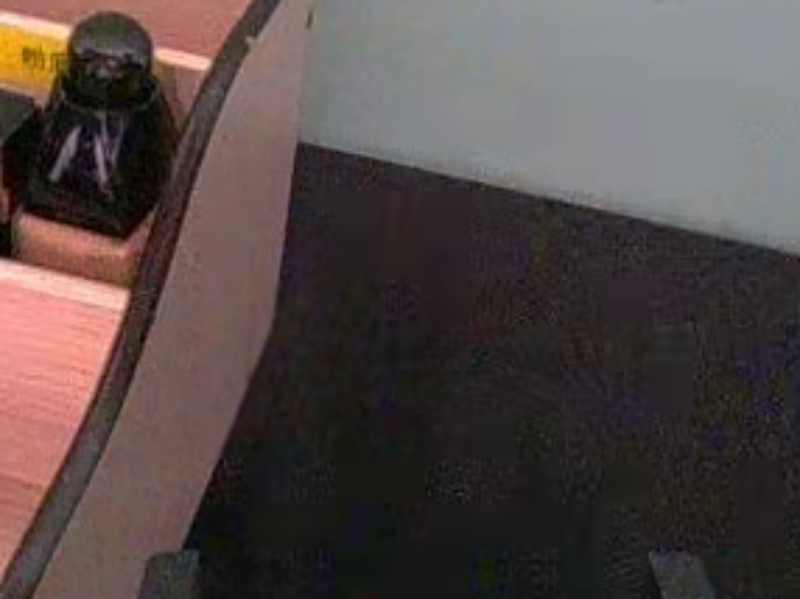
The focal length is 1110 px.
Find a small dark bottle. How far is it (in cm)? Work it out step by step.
Location: (96, 177)
Edge pixels: (84, 225), (139, 23)
Span in pixels = √((139 − 84)² + (225 − 23)²) = 209 px
Actual span ≈ 4.2 cm
Depth = focal length × actual span / span in pixels = 1110 × 4.2 / 209 = 22.3 cm
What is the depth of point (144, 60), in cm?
21.7
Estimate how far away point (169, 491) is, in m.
0.259
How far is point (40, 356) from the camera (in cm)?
22.0
